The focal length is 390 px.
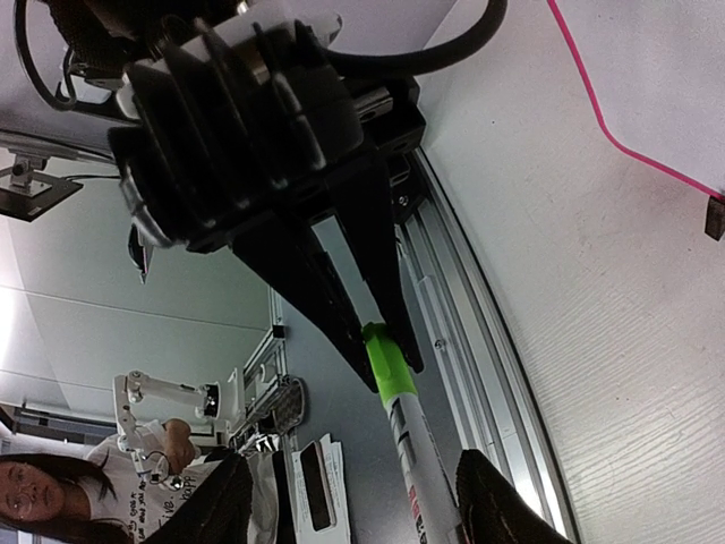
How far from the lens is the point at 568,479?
259mm

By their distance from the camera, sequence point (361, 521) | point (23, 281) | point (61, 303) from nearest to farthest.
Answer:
point (361, 521) < point (23, 281) < point (61, 303)

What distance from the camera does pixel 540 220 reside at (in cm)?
34.0

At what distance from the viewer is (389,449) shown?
1.515ft

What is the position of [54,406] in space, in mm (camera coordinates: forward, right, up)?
(2400, -2435, -1083)

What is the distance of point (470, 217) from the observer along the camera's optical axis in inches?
16.85

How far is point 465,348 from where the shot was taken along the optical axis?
38.8cm

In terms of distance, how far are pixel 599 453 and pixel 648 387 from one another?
0.07 m

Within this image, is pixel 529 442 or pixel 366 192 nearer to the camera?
pixel 366 192

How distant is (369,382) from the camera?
0.471 ft

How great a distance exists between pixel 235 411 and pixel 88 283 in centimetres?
100.4

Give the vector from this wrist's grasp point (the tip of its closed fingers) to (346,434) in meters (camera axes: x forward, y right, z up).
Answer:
(0.462, -0.014, -0.192)

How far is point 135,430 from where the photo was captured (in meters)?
0.80

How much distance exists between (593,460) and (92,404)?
10.387 ft

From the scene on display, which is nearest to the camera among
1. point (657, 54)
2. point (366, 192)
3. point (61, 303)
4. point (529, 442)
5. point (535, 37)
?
point (366, 192)

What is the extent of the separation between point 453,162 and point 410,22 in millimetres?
286

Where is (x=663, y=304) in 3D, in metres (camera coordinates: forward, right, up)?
(0.223, 0.227, -0.023)

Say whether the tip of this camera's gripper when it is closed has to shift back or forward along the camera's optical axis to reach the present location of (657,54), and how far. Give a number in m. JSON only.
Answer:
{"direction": "forward", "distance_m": 0.050}

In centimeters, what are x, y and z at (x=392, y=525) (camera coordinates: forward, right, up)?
(42.1, 4.9, -31.8)

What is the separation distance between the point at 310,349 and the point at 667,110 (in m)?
0.65

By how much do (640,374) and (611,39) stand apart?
0.23 m

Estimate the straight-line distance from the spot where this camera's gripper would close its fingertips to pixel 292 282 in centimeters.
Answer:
6.2

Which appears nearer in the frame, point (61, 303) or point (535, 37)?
point (535, 37)

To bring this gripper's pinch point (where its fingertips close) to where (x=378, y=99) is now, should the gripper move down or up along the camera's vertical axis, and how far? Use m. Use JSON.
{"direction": "up", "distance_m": 0.110}

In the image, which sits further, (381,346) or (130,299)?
(130,299)

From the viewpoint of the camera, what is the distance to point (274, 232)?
12.0 cm

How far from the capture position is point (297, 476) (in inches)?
25.48
